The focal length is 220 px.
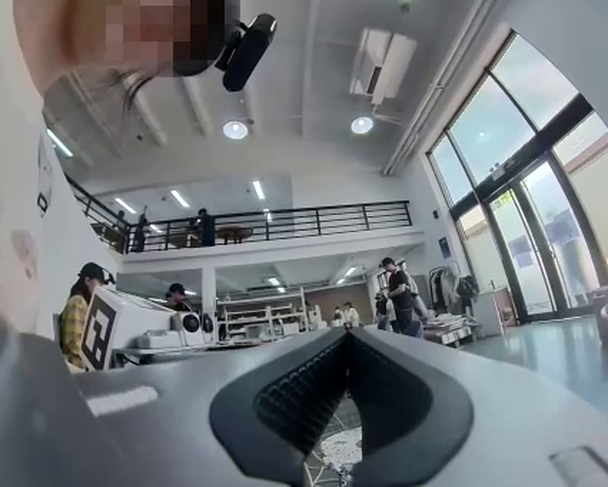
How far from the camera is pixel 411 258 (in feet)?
17.078

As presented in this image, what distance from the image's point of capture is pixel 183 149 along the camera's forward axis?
5.785 metres

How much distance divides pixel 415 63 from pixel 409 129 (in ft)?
4.848

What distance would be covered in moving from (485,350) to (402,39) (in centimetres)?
507.7

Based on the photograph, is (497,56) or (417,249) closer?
(497,56)

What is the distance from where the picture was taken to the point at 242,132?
4.250 m

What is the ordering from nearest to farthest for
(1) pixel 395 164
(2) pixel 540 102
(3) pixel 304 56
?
(2) pixel 540 102 < (3) pixel 304 56 < (1) pixel 395 164

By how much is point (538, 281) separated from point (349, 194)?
181.11 inches

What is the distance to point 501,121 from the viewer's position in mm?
2267

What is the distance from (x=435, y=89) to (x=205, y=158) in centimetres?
594.4

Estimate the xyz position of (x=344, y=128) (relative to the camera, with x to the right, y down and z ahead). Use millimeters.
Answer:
(1014, -3204, 5425)

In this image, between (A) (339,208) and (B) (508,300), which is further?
(A) (339,208)

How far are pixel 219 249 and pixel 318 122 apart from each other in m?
4.033

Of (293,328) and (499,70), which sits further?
(293,328)

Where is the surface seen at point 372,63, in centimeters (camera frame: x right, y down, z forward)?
(100.0, -298.5, 275.1)

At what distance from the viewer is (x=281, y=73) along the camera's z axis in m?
4.068

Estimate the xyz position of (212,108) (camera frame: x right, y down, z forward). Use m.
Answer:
(-2.473, -3.324, 4.879)

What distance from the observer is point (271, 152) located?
5782 mm

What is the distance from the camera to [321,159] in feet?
18.877

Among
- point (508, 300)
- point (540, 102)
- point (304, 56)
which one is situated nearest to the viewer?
point (540, 102)

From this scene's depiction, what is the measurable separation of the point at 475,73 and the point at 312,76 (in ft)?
11.192

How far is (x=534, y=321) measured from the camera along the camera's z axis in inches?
84.17

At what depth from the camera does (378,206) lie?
17.482 feet
